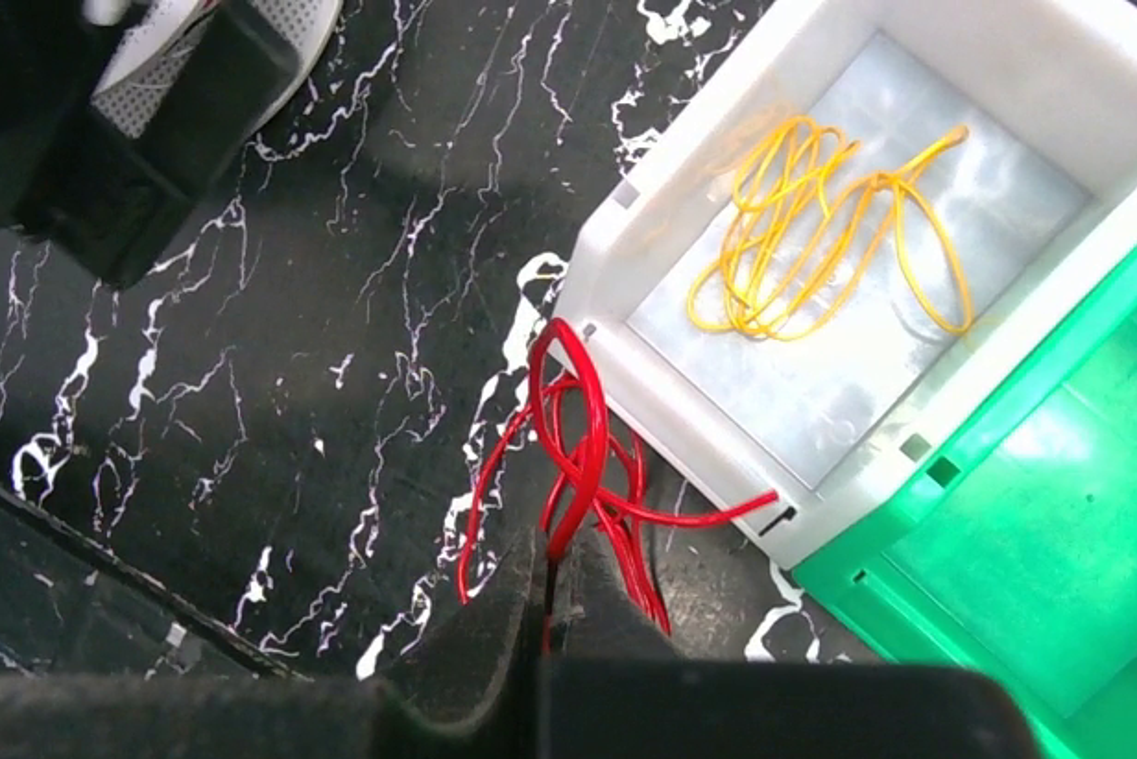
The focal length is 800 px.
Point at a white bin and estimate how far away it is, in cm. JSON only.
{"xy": [1101, 109], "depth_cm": 23.6}
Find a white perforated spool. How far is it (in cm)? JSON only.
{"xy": [128, 100], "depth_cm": 20.6}
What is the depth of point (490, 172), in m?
0.332
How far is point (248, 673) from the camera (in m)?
0.364
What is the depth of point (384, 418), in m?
0.345
